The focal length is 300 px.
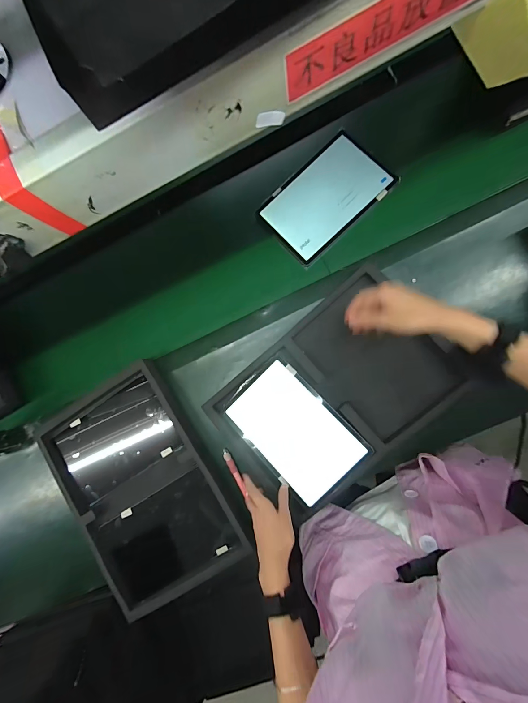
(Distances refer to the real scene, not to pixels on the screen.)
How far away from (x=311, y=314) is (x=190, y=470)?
0.386 m

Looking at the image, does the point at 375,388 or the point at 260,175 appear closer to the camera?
the point at 375,388

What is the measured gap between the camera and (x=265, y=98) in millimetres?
187

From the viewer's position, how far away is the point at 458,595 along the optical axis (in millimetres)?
231

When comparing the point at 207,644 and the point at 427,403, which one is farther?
the point at 207,644

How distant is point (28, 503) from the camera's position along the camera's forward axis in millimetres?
676

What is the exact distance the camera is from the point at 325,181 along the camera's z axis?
2.048ft

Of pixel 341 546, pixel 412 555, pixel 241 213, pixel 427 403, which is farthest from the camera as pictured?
pixel 241 213

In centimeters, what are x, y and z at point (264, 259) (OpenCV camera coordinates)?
(0.0, -19.9, 64.6)

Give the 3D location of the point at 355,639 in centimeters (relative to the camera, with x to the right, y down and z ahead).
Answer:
(7.8, 24.8, 25.6)

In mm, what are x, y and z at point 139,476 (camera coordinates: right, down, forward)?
(-258, 258, 616)

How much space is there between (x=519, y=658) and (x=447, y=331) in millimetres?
291

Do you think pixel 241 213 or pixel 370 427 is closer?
pixel 370 427

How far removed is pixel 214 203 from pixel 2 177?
0.518 m

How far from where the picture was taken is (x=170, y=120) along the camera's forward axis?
176 millimetres

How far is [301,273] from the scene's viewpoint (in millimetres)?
615

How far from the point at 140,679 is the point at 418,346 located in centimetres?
94.3

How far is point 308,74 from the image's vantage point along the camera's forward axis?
0.184 meters

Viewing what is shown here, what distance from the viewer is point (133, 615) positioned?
590 millimetres

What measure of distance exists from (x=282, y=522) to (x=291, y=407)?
513mm

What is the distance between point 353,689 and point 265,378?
0.788m

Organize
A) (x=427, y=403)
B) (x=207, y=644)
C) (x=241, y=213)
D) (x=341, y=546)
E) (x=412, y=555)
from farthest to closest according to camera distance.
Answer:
(x=207, y=644) > (x=241, y=213) > (x=427, y=403) > (x=341, y=546) > (x=412, y=555)

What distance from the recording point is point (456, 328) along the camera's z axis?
14.13 inches
